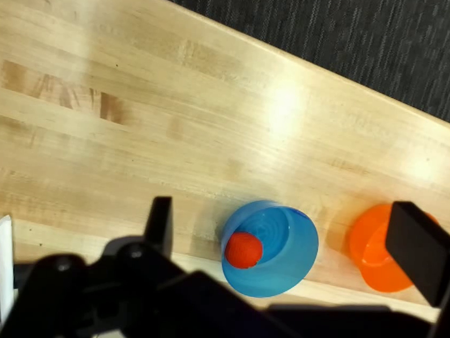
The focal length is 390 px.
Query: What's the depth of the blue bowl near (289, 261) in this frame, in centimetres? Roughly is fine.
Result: 50 centimetres or so.
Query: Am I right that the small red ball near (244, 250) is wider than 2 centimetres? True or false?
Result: true
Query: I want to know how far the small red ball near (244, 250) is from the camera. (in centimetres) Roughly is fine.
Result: Its depth is about 45 centimetres.
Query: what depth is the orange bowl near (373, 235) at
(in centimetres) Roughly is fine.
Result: 51 centimetres.
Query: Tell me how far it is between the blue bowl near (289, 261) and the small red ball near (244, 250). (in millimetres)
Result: Roughly 85 millimetres.
